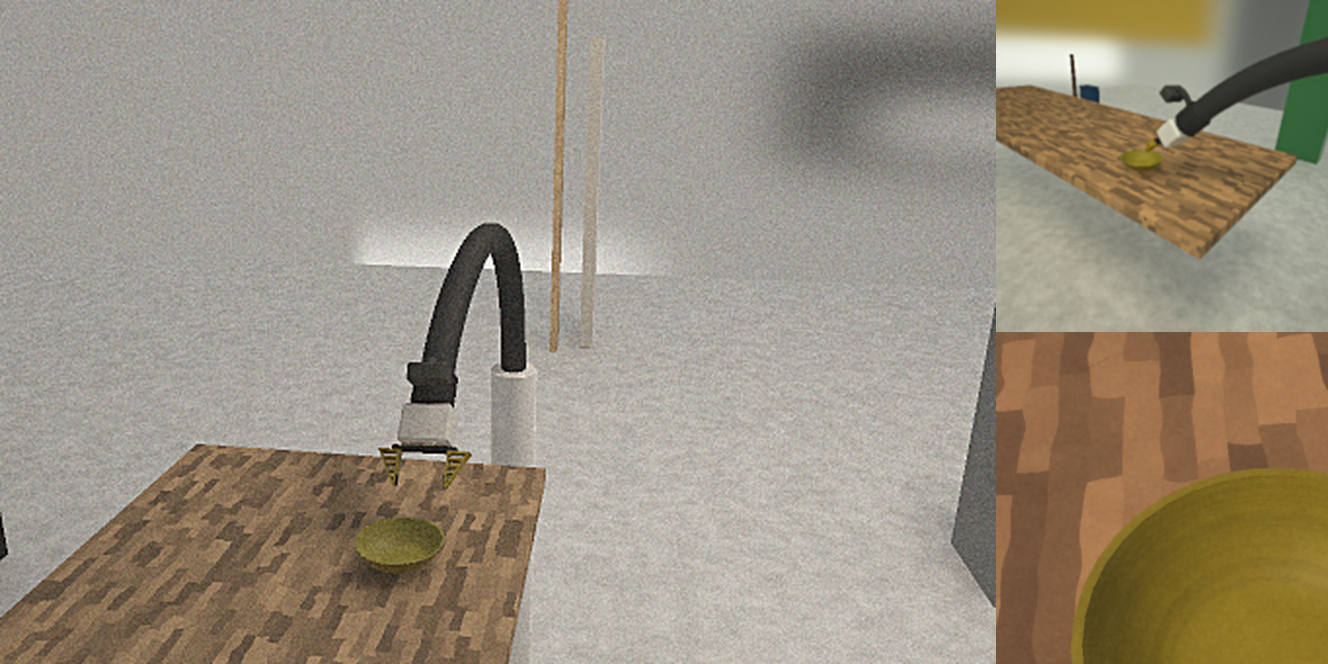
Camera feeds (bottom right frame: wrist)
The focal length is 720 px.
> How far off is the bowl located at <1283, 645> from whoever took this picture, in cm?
I'd say 21 centimetres.
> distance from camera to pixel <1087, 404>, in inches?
It's roughly 12 inches from the lens.
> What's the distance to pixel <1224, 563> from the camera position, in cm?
Maybe 23 centimetres.
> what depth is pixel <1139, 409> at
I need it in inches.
Roughly 11 inches.
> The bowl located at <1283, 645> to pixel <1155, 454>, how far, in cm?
About 9 centimetres.
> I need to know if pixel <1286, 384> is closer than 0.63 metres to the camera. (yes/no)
yes
